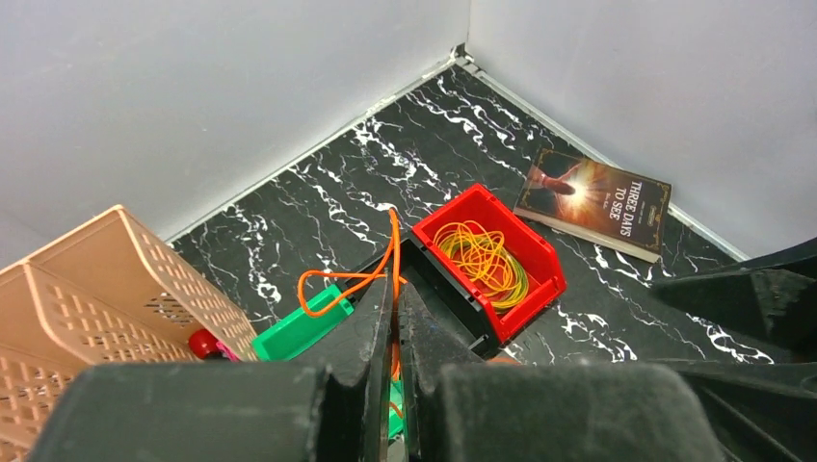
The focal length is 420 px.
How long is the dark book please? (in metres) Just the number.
0.205

